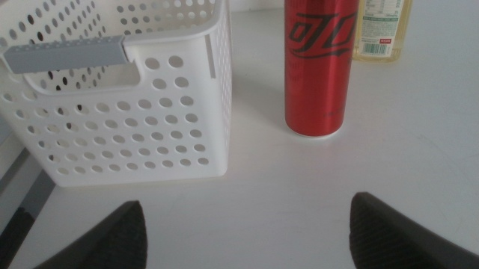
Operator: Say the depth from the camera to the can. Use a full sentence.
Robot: The can sits 0.267m from the camera.
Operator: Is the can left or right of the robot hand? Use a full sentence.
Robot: To line up with the can, the gripper must shift right.
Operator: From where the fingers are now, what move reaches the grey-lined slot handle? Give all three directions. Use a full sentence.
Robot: Along the gripper's own axes, the grey-lined slot handle is offset from the fingertips by 0.108m left, 0.042m up and 0.111m forward.
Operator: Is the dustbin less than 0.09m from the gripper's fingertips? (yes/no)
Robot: No.
